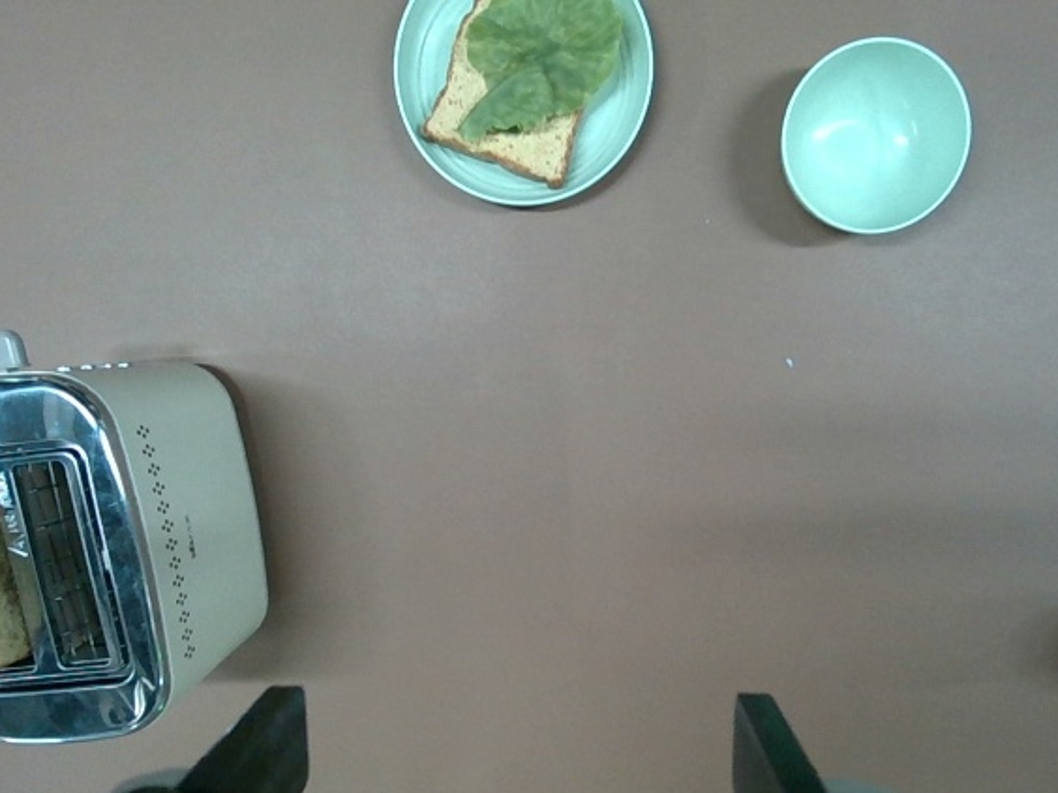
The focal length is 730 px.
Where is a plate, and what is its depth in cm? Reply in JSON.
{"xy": [618, 130], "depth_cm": 56.5}
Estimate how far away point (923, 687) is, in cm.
64.3
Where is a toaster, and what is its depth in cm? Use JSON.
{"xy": [113, 463], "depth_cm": 45.7}
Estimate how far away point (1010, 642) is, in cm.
63.4
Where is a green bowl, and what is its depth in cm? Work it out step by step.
Pixel: (875, 130)
Edge pixels: (876, 38), (876, 233)
Size in the image = 233 − 38 = 195 px
Real size ≈ 13.5 cm
Distance from the camera = focal length × real size / size in the image = 730 × 13.5 / 195 = 50.5 cm
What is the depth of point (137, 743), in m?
0.68
